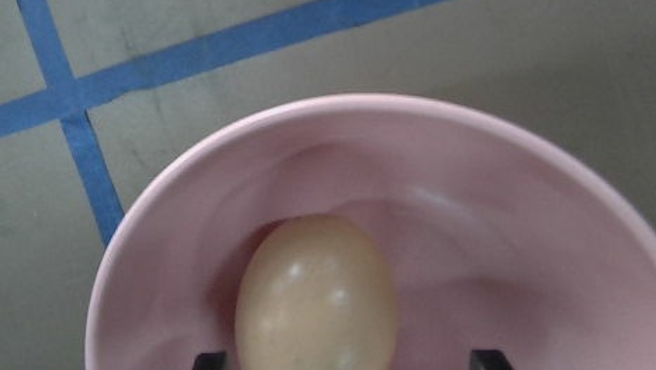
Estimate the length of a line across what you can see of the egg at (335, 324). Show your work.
Actual size ≈ 4.2 cm
Edges: (235, 324), (396, 324)
Apparent size = 396 − 235 = 161 px
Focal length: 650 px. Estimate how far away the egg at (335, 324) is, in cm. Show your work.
Distance = focal length × actual size / apparent size = 650 × 4.2 / 161 = 17.0 cm
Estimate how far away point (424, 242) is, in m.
0.180
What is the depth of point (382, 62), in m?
0.179
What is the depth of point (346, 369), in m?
0.162
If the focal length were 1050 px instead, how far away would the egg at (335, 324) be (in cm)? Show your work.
Distance = focal length × actual size / apparent size = 1050 × 4.2 / 161 = 27.4 cm
